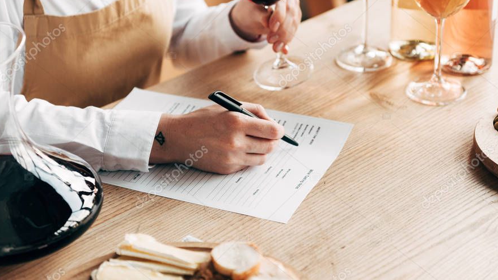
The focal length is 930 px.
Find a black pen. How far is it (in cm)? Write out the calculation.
Pixel: (239, 109)
Endpoints: (212, 93), (297, 144)
Apparent span = √((297 - 212)² + (144 - 93)²) = 99 px
Actual span ≈ 11.0 cm
Distance from the camera = focal length × actual span / apparent span = 930 × 11.0 / 99 = 103.3 cm
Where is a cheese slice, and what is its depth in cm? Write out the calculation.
Pixel: (160, 252)
Endpoints: (119, 244), (207, 261)
Apparent span = √((207 - 119)² + (261 - 244)²) = 90 px
Actual span ≈ 8.2 cm
Distance from the camera = focal length × actual span / apparent span = 930 × 8.2 / 90 = 84.7 cm
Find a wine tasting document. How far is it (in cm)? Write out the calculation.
Pixel: (246, 183)
Endpoints: (101, 172), (328, 166)
Apparent span = √((328 - 101)² + (172 - 166)²) = 227 px
Actual span ≈ 24.6 cm
Distance from the camera = focal length × actual span / apparent span = 930 × 24.6 / 227 = 100.8 cm
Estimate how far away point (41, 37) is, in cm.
120.5
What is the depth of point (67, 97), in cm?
126.9
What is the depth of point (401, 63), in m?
1.215
